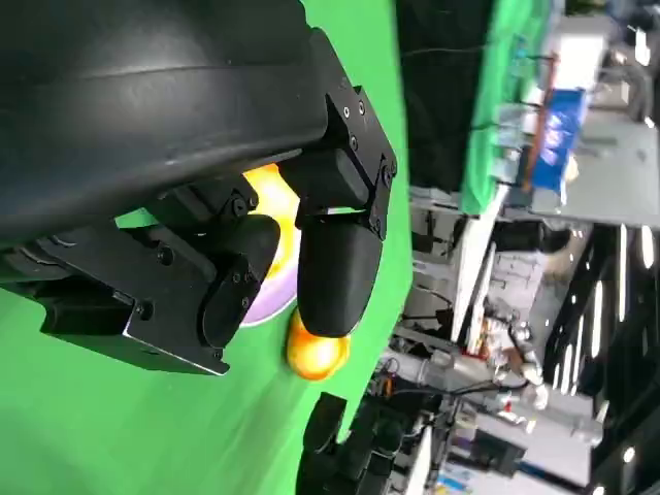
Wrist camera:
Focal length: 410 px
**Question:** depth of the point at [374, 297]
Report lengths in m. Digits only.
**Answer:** 0.646

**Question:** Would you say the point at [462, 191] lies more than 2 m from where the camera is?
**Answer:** No

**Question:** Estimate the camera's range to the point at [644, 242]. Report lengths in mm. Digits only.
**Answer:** 3398

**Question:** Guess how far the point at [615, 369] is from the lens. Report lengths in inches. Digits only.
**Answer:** 132.5

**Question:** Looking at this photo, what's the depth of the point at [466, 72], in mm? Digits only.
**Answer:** 813

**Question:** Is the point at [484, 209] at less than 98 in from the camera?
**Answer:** Yes

